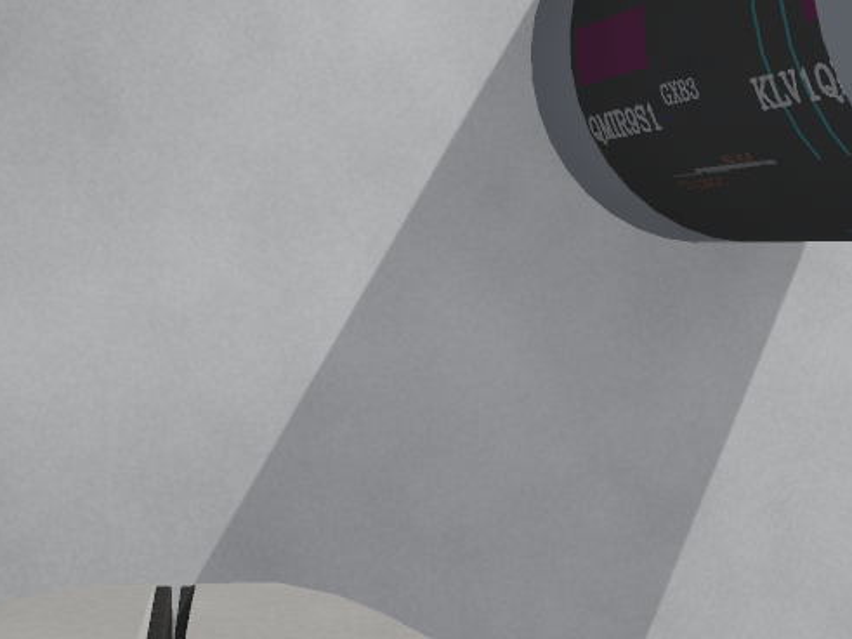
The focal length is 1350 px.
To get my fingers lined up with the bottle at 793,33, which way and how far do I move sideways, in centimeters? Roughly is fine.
7 centimeters right.
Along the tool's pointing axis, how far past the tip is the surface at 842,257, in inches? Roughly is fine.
3 inches.
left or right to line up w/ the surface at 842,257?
Right.
